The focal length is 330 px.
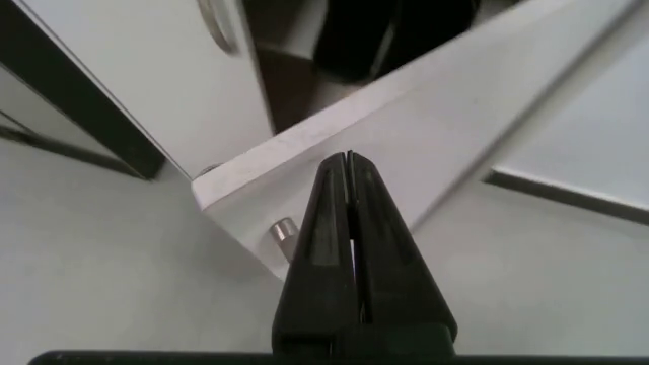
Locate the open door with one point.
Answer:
[426,122]

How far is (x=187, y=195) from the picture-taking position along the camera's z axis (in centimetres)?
109.6

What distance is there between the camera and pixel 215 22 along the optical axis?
0.29 meters

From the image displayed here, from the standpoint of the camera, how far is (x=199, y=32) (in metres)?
0.31

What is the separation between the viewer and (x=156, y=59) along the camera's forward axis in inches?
14.18

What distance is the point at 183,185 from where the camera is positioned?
3.620ft

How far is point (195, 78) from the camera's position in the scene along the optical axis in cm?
38.5

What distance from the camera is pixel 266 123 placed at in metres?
0.46

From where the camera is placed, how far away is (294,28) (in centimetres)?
45.4
